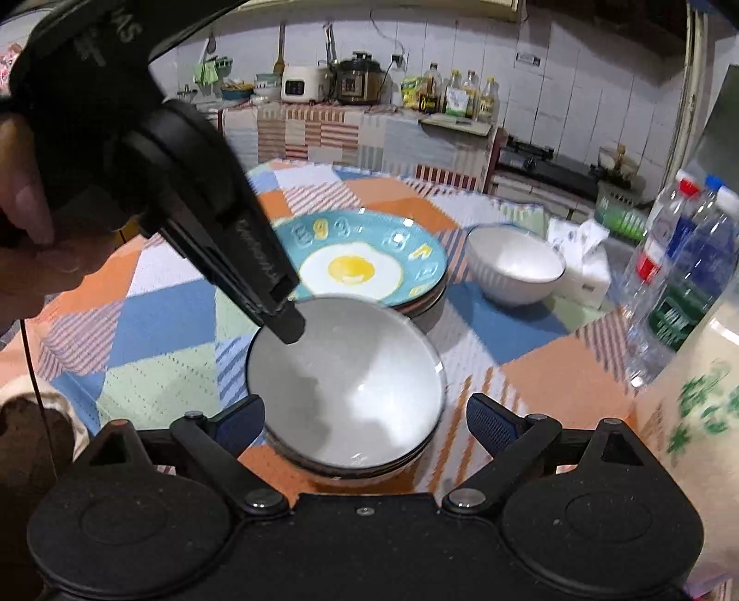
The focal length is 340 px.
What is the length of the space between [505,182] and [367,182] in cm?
82.8

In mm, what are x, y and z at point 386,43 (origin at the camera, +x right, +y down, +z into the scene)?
(112, -1381, 1306)

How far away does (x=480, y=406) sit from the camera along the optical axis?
11.9 centimetres

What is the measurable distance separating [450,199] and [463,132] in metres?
0.76

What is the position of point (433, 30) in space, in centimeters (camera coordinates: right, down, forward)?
(33.0, -138.7, 118.7)

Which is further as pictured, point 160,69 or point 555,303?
point 160,69

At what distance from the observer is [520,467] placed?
6.6 centimetres

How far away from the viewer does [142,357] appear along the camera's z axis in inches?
11.37

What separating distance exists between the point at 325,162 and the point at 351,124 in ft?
0.73

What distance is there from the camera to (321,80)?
139.4 cm

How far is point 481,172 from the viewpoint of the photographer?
1203 mm

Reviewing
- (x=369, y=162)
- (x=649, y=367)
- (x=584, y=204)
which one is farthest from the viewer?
(x=369, y=162)

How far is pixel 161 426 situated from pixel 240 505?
0.24 meters

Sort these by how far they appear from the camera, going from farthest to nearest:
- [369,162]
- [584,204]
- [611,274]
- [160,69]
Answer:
1. [160,69]
2. [369,162]
3. [584,204]
4. [611,274]

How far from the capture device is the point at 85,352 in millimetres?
284

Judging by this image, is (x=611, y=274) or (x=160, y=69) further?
(x=160, y=69)

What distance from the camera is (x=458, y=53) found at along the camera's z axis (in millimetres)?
1230

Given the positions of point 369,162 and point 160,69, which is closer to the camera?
point 369,162

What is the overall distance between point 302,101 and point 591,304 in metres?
1.59

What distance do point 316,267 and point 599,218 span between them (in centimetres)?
45.6

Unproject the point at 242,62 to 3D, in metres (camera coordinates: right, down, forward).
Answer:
(-0.748, -1.585, 1.583)

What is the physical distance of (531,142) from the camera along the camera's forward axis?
1373mm

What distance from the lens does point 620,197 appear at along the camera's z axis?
17.42 inches
